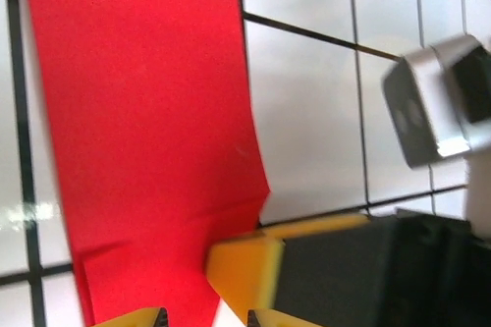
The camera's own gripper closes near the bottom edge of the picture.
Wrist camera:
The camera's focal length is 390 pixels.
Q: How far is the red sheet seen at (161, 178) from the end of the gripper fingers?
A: about 0.069 metres
